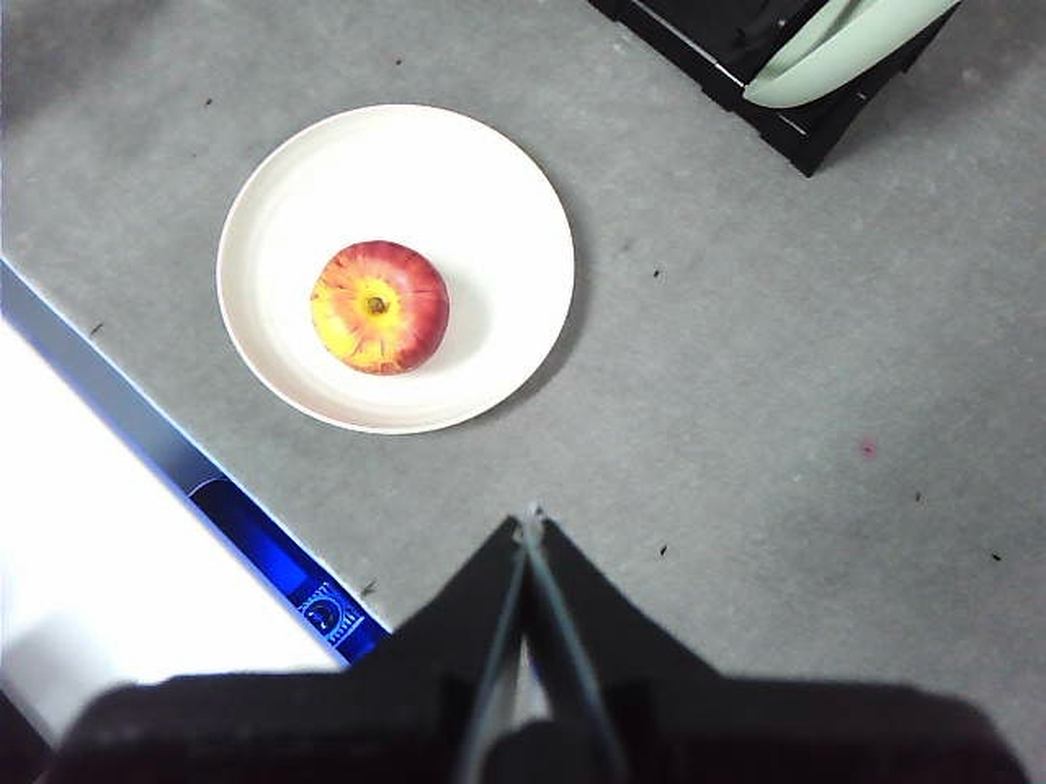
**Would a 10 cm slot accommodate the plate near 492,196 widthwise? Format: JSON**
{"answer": false}

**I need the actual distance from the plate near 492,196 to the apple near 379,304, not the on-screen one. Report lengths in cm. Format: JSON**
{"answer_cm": 11.6}

